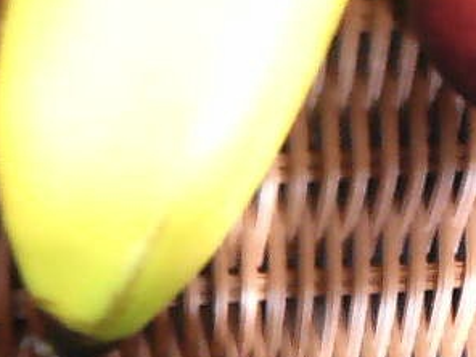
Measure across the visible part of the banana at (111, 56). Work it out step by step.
Actual size ≈ 3.6 cm
Edges: (3, 13), (288, 128)
Size in pixels = √((288 − 3)² + (128 − 13)²) = 307 px
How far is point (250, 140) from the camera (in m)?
0.084
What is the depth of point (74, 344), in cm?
11.7
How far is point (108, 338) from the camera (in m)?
0.100
